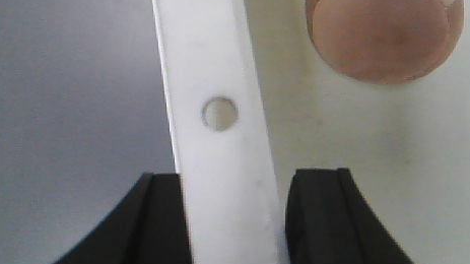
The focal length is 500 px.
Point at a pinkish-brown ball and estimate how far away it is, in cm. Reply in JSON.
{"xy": [383, 3], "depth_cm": 29.1}
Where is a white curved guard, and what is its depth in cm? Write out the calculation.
Position in the image: (224, 167)
Edge pixels: (169, 107), (259, 92)
Span in pixels = sqrt((259 - 169)**2 + (107 - 92)**2) = 91 px
Physical span ~ 1.7 cm
Distance = focal length * physical span / span in pixels = 500 * 1.7 / 91 = 9.3 cm
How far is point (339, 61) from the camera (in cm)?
31.1
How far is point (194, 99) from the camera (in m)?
0.092
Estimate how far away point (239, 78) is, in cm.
9.3
